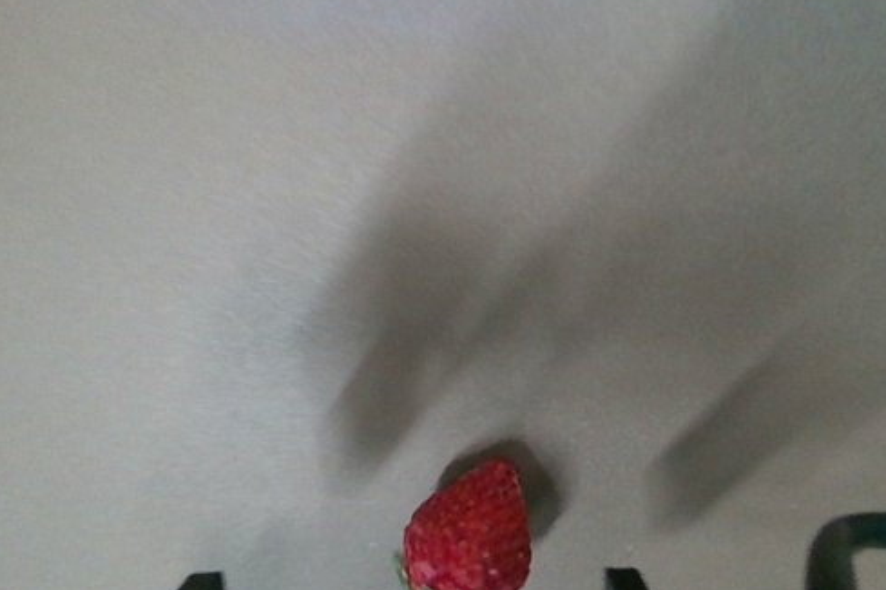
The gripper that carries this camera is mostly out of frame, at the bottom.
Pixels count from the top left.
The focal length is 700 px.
[INFO] measured fingertip distance to the strawberry: 1.6 centimeters
